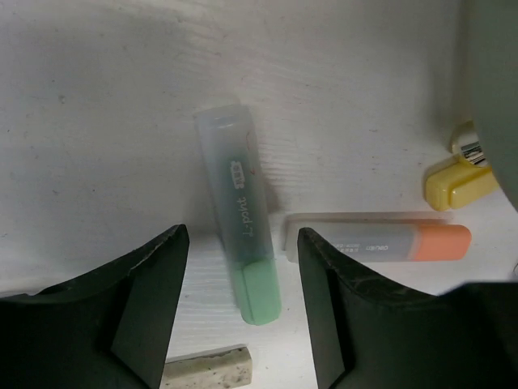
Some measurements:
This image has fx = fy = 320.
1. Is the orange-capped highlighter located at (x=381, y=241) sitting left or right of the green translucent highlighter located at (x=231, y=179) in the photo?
right
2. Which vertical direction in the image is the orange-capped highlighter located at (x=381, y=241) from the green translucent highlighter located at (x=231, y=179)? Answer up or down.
down
